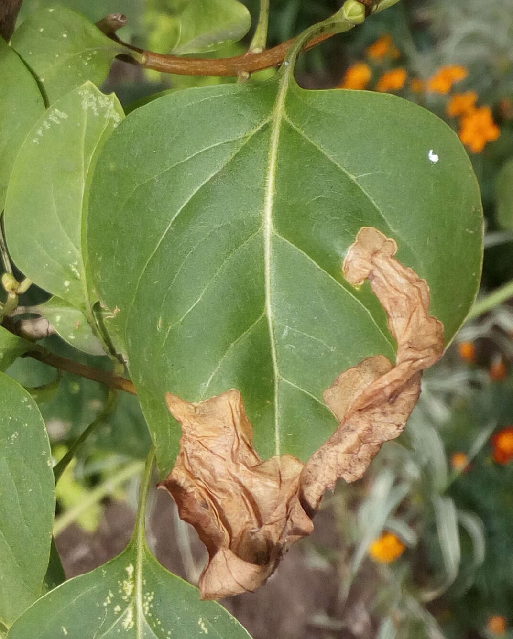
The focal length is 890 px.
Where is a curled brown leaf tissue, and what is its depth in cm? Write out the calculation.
Position in the image: (287, 485)
Endpoints: (200, 590), (427, 286)
Size in pixels = √((427 − 200)² + (590 − 286)²) = 379 px
True size ≈ 6.1 cm
Depth = focal length × true size / size in pixels = 890 × 6.1 / 379 = 14.3 cm
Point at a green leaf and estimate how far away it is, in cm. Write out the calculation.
Position in the image: (270, 243)
Endpoints: (120, 326), (459, 140)
Size in pixels = √((459 − 120)² + (326 − 140)²) = 387 px
True size ≈ 6.2 cm
Depth = focal length × true size / size in pixels = 890 × 6.2 / 387 = 14.3 cm
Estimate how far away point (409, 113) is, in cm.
14.2
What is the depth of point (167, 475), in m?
0.146
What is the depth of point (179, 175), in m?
0.145
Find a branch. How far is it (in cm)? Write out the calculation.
Position in the image: (220, 62)
Endpoints: (126, 60), (333, 35)
Size in pixels = √((333 − 126)² + (60 − 35)²) = 209 px
True size ≈ 4.0 cm
Depth = focal length × true size / size in pixels = 890 × 4.0 / 209 = 17.0 cm
